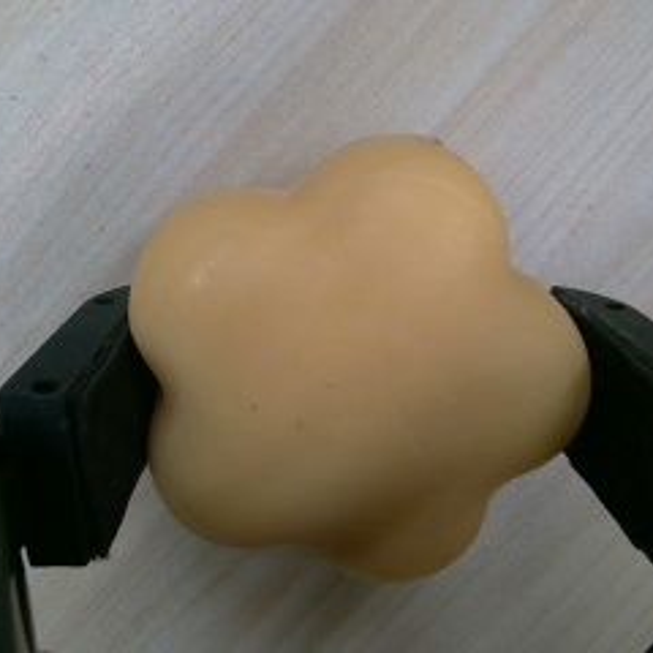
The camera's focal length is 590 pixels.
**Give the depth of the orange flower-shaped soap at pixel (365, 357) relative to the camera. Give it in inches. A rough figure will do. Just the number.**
3

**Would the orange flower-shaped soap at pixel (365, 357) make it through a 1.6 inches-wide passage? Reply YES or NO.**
NO.

